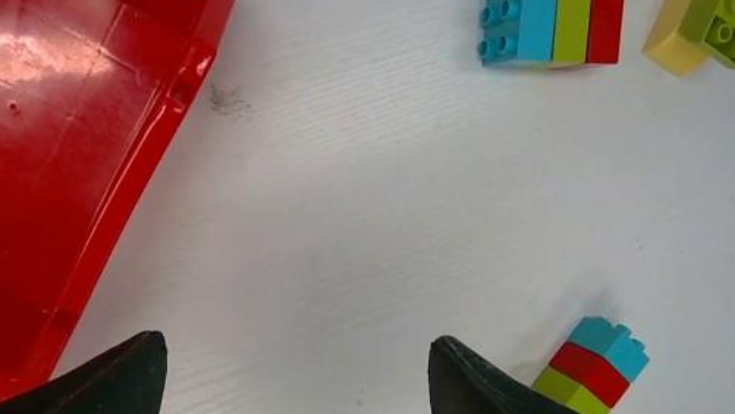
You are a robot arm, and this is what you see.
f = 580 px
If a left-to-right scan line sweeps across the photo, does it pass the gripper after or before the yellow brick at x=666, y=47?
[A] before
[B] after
A
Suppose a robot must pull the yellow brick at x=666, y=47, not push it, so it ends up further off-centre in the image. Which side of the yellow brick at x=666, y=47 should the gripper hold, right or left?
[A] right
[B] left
A
